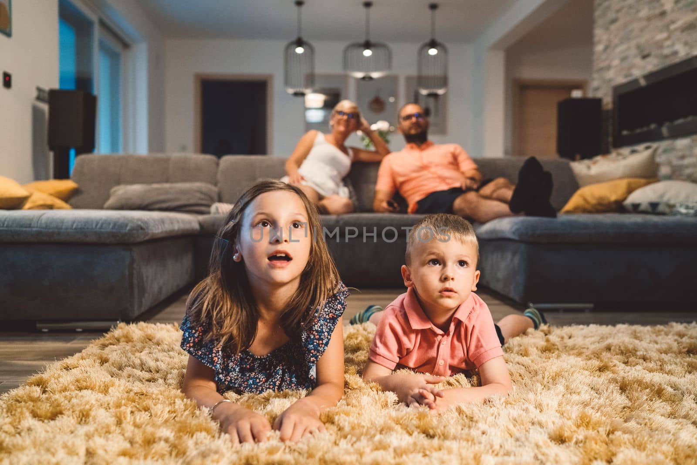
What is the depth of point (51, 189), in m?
3.053
